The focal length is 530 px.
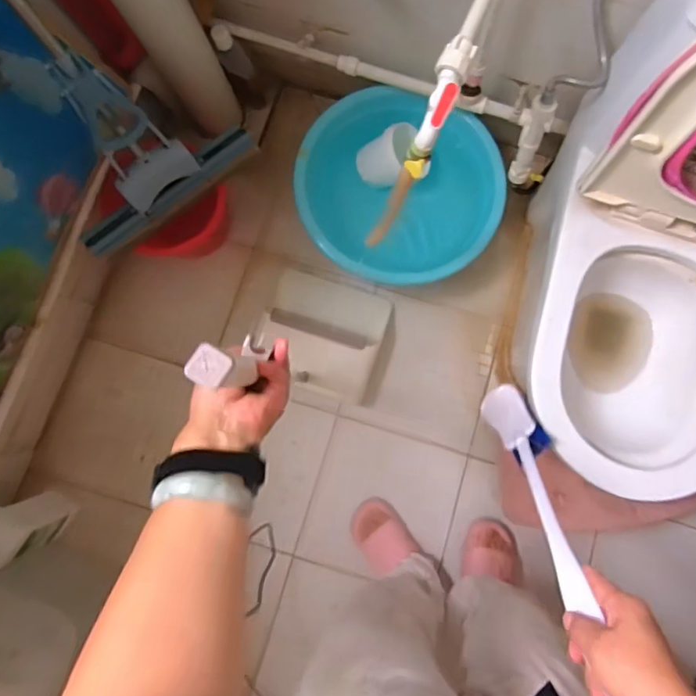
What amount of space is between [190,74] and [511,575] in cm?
115.8

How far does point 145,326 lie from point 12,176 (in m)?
0.429

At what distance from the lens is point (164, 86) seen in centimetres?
103.0

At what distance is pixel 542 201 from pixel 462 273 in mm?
230

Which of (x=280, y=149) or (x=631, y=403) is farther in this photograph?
(x=280, y=149)

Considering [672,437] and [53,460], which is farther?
[53,460]

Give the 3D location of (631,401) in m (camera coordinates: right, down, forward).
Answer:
(0.510, 0.090, 0.937)

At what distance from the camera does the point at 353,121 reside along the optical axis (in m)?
1.050

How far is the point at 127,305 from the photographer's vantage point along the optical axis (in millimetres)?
1186

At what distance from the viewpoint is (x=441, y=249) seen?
1.132 metres

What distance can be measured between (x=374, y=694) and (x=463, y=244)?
0.795m

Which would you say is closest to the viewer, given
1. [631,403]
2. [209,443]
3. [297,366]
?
[209,443]

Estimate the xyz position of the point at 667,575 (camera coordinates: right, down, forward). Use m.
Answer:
(0.714, 0.494, 1.210)

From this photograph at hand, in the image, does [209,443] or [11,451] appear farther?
[11,451]

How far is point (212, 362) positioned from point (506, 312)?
933 millimetres

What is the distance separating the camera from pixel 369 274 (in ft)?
3.850

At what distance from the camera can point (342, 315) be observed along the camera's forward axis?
45.70 inches

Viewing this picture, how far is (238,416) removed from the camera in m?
0.445

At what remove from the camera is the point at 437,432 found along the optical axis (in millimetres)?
1188

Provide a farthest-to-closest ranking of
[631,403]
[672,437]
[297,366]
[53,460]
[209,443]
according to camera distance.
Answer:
[53,460] → [297,366] → [631,403] → [672,437] → [209,443]

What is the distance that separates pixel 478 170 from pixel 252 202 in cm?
50.9

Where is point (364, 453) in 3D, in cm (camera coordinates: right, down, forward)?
(4.2, 21.9, 121.1)

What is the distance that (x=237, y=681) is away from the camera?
1.149ft
